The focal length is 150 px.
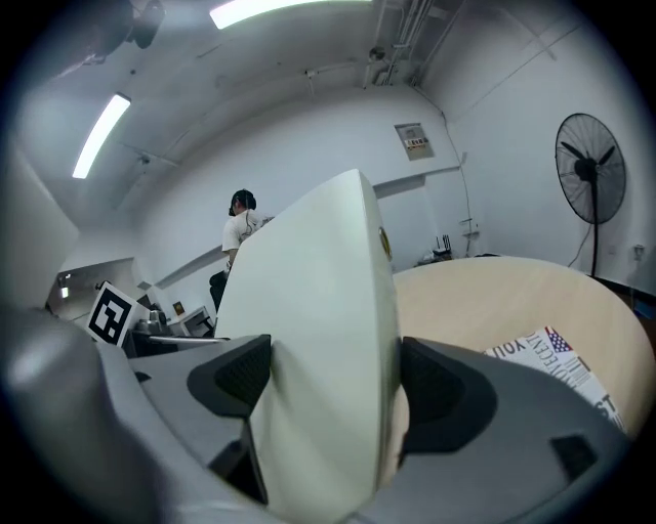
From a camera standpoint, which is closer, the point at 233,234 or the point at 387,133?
the point at 233,234

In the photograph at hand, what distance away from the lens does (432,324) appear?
1.105ft

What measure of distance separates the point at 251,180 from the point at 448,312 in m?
2.184

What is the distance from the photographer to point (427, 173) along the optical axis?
5.436 feet

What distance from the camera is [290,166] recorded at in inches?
64.66

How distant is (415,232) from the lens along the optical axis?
184.4 centimetres

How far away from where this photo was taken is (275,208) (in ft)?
5.695

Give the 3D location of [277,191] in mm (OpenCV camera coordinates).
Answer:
(-638, -842, 1700)

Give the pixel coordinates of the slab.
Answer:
(318,337)

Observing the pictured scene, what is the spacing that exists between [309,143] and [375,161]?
830 millimetres

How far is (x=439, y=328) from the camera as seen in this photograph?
1.030ft

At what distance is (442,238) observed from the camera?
72.16 inches

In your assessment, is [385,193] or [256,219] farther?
[385,193]

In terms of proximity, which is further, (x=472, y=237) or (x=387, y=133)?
(x=472, y=237)

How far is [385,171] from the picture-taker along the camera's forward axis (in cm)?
164.4

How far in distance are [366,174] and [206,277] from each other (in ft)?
8.609

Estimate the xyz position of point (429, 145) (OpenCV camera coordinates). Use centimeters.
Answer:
(132.2, -155.3, 155.5)

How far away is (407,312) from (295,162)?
6.300 ft
